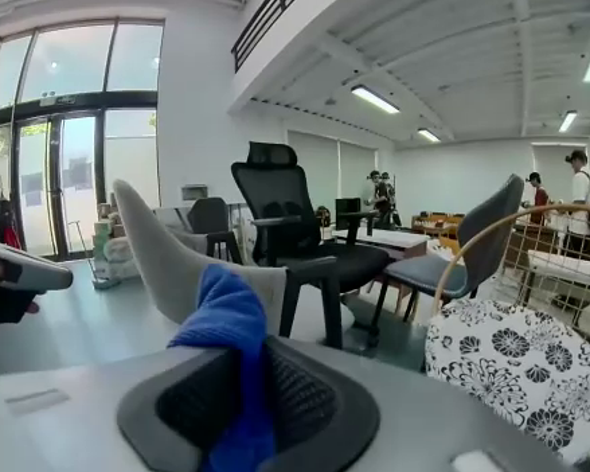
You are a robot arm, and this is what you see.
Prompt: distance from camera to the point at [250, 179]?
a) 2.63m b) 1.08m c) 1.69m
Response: b

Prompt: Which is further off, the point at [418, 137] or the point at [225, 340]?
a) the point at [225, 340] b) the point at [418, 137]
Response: b

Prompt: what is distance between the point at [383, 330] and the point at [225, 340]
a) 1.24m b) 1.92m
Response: a

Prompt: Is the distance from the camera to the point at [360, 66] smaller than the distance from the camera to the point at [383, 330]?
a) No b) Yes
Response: a

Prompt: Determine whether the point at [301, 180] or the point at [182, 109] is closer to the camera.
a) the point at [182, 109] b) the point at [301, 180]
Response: b

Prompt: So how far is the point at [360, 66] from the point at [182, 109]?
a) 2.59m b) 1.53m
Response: a

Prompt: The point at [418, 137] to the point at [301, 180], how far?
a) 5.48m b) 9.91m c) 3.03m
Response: a

